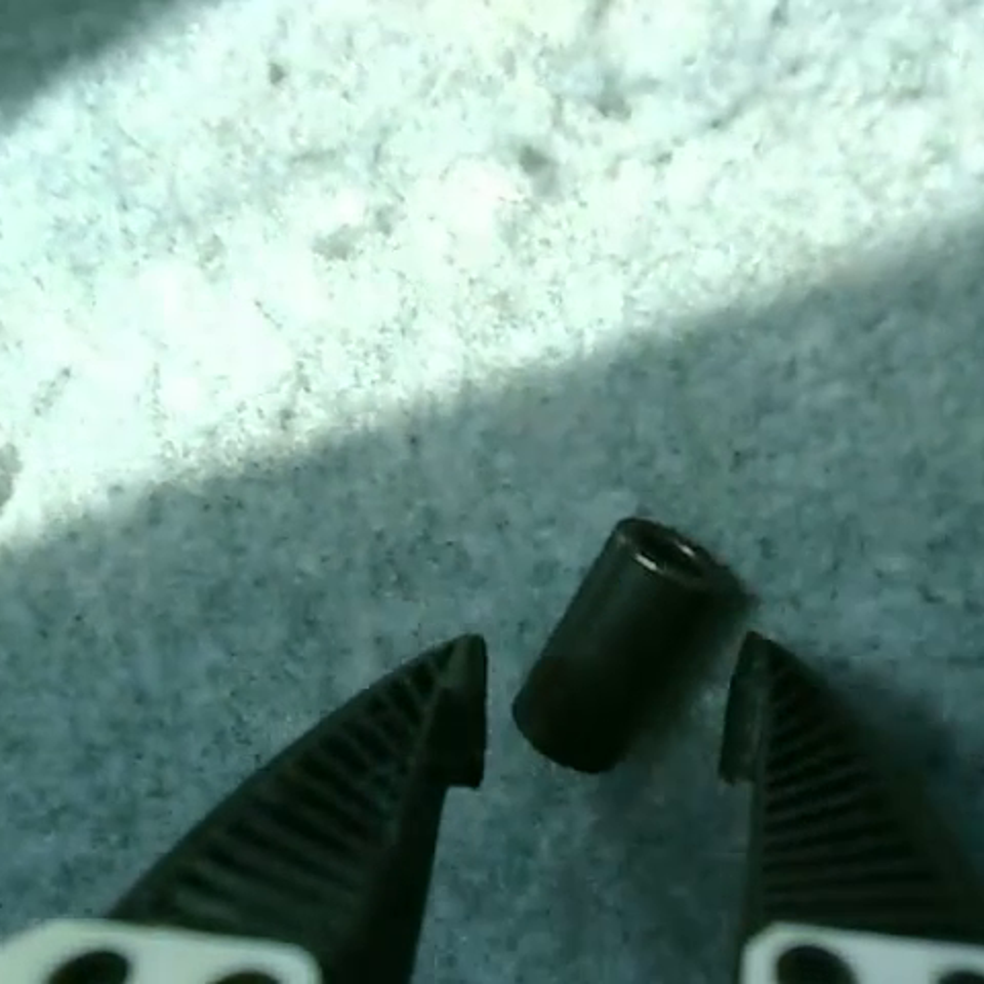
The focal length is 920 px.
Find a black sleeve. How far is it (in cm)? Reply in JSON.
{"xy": [622, 640], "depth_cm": 12.5}
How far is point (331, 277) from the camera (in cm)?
14.4
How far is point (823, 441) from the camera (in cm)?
12.5
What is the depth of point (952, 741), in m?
0.129
